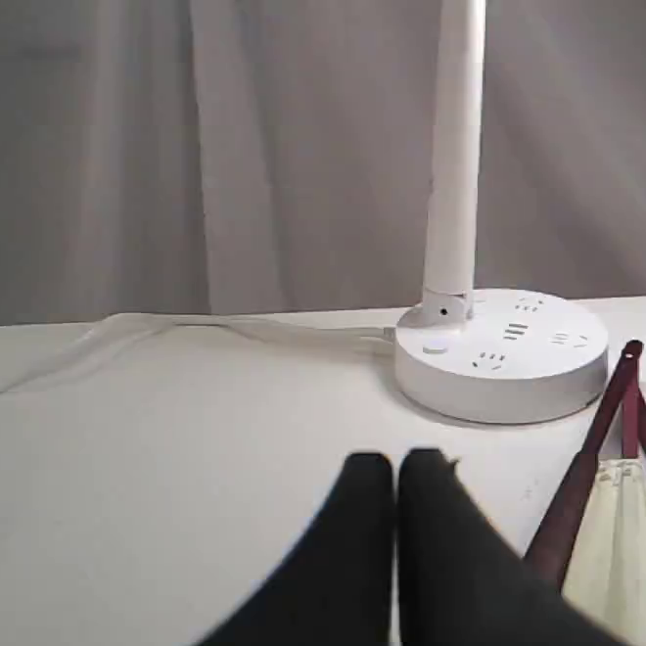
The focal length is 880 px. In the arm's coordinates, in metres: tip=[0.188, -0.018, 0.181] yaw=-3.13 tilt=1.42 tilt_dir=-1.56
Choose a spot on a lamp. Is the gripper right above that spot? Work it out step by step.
Lamp: pixel (499, 357)
Going straight down, the gripper lands: below the picture
Error right in the picture ~ 0.075 m
Error up in the picture ~ 0.381 m
Picture right, in the arm's axes = (cos(yaw), sin(yaw)) = (cos(-3.13), sin(-3.13)) = (-1.000, -0.012)
Picture up, in the arm's axes = (-sin(yaw), cos(yaw)) = (0.012, -1.000)
Move = error right * picture right + error up * picture up = 0.075 * (-1.000, -0.012) + 0.381 * (0.012, -1.000) = (-0.070, -0.382) m
New position = tip + move = (0.188, -0.018) + (-0.070, -0.382) = (0.118, -0.400) m
Length of the move = sqrt((-0.070)**2 + (-0.382)**2) = 0.388 m
Lined up (within 0.02 m)? 0.388 >= 0.02, so no
